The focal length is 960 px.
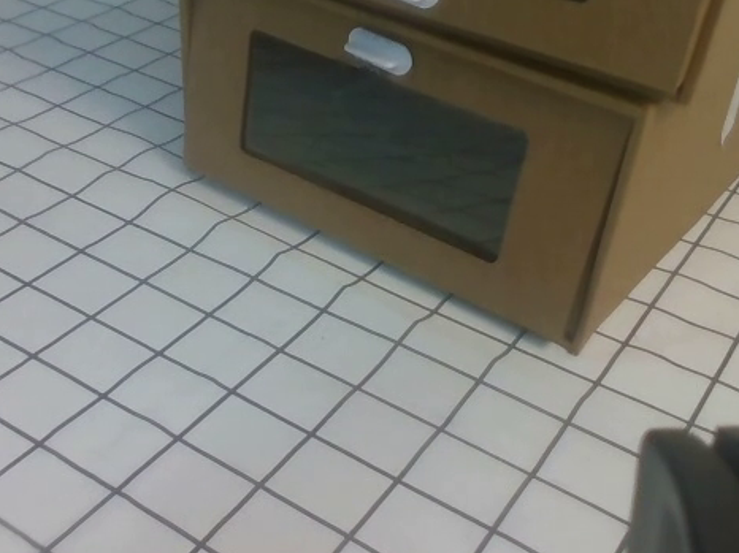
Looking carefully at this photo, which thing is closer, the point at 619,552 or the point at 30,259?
the point at 619,552

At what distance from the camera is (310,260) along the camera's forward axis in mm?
567

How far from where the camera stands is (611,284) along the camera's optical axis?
50.3 cm

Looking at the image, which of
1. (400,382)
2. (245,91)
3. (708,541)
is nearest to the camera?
(708,541)

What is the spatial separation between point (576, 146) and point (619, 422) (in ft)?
0.446

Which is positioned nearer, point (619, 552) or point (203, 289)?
point (619, 552)

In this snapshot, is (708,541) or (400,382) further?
(400,382)

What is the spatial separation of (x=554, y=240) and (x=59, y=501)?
0.266 metres

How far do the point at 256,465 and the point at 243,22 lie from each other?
0.257m

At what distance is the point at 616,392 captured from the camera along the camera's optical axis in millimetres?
490

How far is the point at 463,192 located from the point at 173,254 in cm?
17.8

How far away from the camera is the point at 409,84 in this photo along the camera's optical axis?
0.498 m

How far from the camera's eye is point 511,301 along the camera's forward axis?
0.517 meters

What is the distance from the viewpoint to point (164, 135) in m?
0.681

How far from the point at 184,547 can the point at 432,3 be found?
0.277 m

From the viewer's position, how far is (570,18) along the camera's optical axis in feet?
1.435

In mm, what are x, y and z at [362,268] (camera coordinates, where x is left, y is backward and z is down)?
(4, -564, -5)

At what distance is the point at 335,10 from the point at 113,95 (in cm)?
28.6

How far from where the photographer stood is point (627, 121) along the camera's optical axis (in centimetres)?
43.9

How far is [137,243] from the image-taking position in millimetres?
572

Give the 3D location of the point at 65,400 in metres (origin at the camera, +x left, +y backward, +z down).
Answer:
(0.147, -0.459, 0.060)

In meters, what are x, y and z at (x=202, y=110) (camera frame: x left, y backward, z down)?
(0.104, -0.599, -0.104)

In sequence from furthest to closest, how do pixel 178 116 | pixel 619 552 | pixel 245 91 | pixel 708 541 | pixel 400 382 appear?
1. pixel 178 116
2. pixel 245 91
3. pixel 400 382
4. pixel 619 552
5. pixel 708 541
